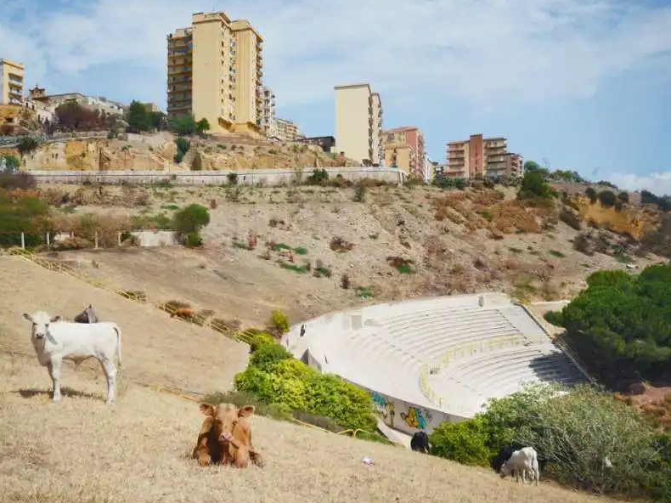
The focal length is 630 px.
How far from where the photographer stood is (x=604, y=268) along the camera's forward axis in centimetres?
6063

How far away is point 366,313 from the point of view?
36.0 metres

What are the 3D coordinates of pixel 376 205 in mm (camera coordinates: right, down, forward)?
(4169, -4686, 63293)

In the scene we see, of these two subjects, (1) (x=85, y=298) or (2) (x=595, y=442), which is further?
(1) (x=85, y=298)

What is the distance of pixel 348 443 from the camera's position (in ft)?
41.7

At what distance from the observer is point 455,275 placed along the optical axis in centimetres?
5187

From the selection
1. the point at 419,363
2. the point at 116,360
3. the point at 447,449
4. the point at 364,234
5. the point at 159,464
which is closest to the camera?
the point at 159,464

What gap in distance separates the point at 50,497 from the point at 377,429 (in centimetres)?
1364

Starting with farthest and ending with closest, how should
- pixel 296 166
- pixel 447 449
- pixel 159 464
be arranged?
pixel 296 166, pixel 447 449, pixel 159 464

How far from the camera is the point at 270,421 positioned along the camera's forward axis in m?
13.3

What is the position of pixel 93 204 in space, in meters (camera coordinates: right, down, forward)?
(-20.45, -3.99, 52.85)

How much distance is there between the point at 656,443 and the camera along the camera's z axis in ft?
48.2

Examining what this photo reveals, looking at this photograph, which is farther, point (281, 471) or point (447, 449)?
point (447, 449)

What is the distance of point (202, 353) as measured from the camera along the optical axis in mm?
22971

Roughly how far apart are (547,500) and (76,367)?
36.8 ft

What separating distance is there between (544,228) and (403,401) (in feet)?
171

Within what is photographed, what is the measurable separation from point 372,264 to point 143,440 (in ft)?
133

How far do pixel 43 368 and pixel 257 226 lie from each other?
37.7 m

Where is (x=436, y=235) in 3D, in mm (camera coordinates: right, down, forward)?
(9578, -1496, 59526)

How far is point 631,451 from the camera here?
13.7m

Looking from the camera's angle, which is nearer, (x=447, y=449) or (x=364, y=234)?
(x=447, y=449)

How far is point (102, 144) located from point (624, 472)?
70.4 meters

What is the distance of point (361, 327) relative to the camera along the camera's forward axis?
34.1 m
